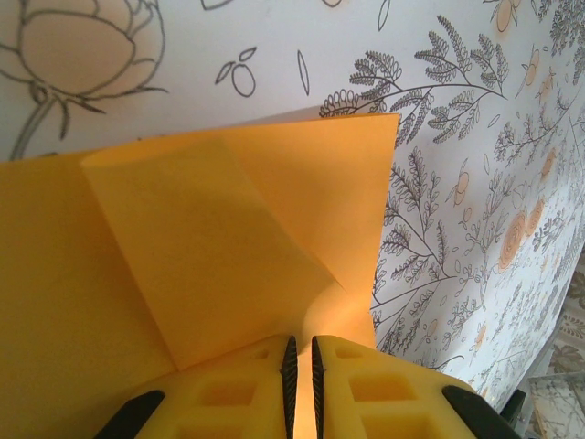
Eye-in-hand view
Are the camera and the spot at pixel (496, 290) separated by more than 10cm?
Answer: Yes.
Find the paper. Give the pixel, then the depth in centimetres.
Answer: (228, 229), 7.2cm
